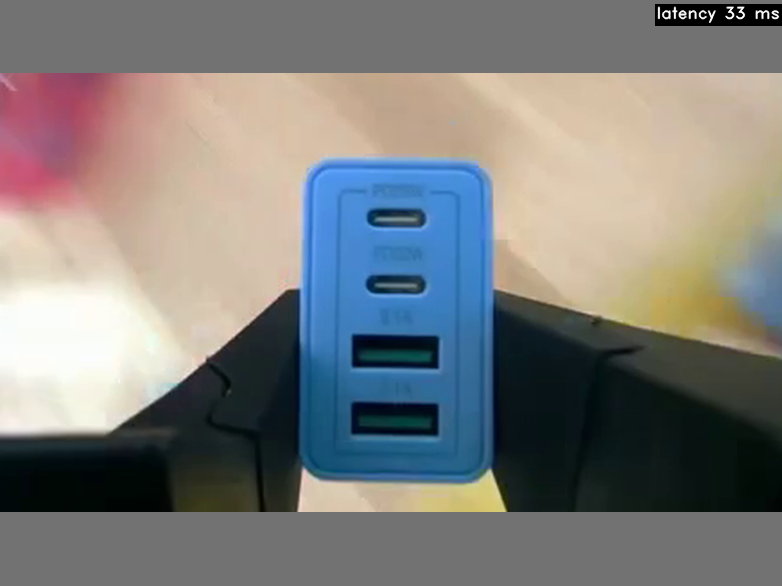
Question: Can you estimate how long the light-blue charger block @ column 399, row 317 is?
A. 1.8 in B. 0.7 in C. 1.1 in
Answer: A.

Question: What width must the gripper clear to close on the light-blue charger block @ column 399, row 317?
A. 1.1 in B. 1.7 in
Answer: A.

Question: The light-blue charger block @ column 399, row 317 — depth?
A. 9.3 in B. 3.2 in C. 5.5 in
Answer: B.

